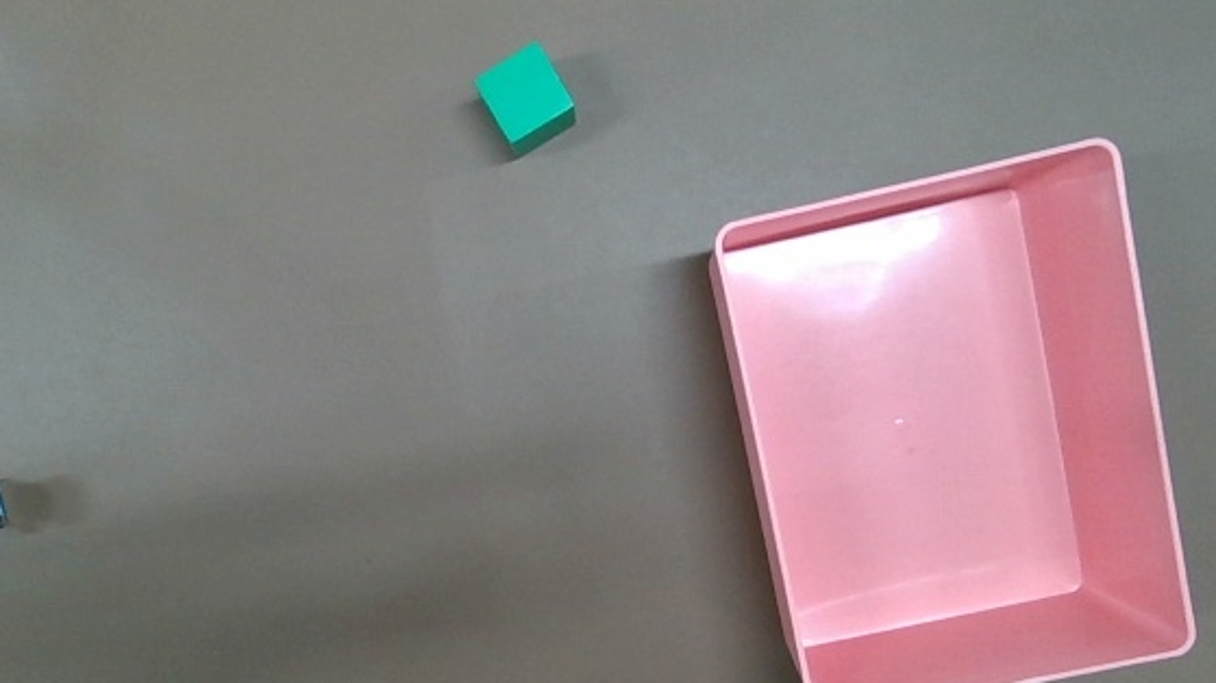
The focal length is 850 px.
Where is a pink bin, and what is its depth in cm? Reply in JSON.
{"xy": [934, 338], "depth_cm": 60.0}
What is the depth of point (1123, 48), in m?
0.573
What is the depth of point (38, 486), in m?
0.635
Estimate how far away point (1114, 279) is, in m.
0.517
